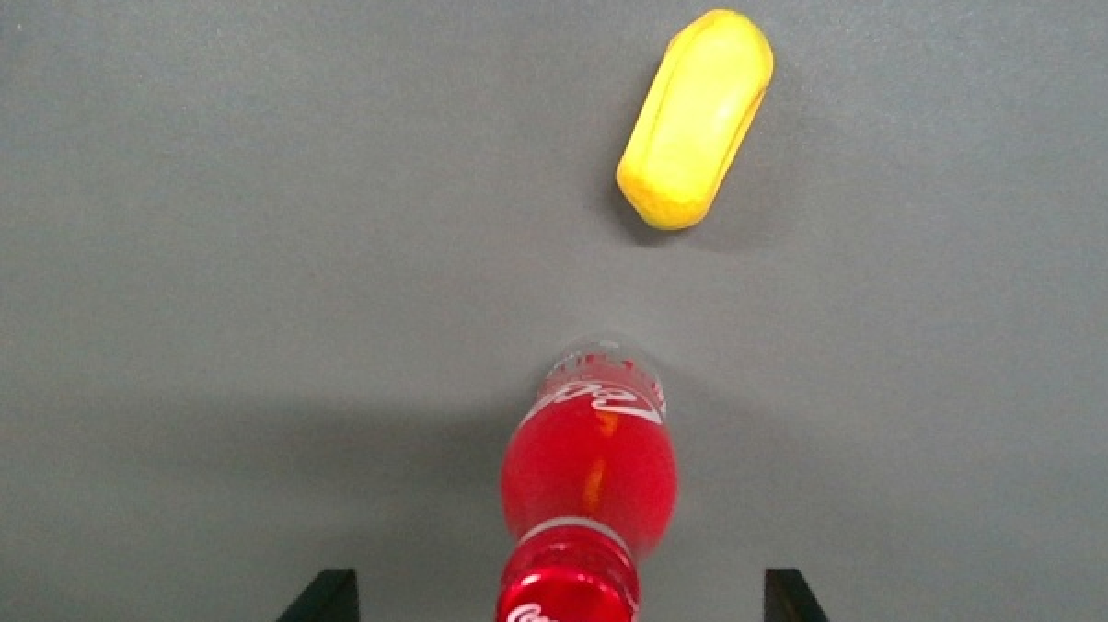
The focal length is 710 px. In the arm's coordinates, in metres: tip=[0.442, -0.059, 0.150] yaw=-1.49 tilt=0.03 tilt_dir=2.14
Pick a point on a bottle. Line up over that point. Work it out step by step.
Bottle: pixel (586, 486)
Going straight down, the gripper lands at: (553, 584)
Gap right in the picture ≈ 0.006 m
Gap up in the picture ≈ 0.017 m
Picture right, in the arm's axes = (cos(yaw), sin(yaw)) = (cos(-1.49), sin(-1.49)) = (0.081, -0.997)
Picture up, in the arm's axes = (-sin(yaw), cos(yaw)) = (0.997, 0.081)
Move = gap right × picture right + gap up × picture up = 0.006 × (0.081, -0.997) + 0.017 × (0.997, 0.081) = (0.017, -0.005) m
New position = tip + move = (0.442, -0.059) + (0.017, -0.005) = (0.459, -0.064) m
Length of the move = √(0.017² + (-0.005)²) = 0.018 m
Lined up before the move (within 0.02 m)? 0.018 < 0.02, so yes
